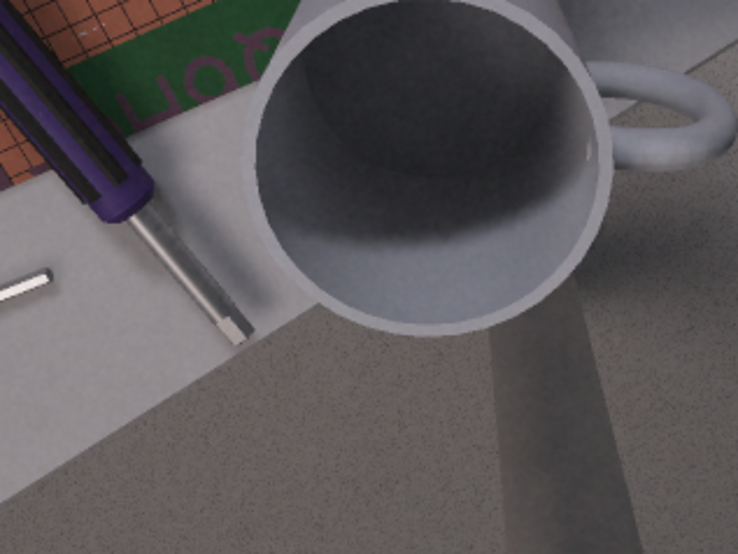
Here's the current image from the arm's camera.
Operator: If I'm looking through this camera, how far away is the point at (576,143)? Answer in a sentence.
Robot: I'd estimate 11.3 inches.
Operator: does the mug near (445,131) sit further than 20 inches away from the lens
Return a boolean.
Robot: false
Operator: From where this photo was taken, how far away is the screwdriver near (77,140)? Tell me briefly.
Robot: Approximately 13.5 inches.
